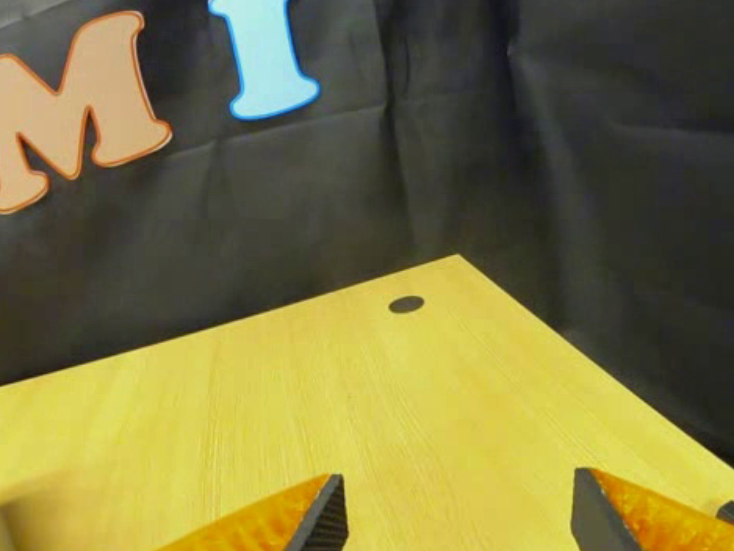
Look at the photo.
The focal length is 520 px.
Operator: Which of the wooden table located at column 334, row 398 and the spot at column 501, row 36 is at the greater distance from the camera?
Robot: the spot at column 501, row 36
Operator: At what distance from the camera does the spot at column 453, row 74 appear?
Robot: about 35.0 in
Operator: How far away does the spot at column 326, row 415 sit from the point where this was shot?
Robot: about 22.3 in
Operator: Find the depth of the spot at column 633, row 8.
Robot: about 25.0 in
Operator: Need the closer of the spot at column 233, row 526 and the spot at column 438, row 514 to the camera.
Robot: the spot at column 233, row 526
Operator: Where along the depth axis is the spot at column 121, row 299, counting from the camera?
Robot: about 32.4 in
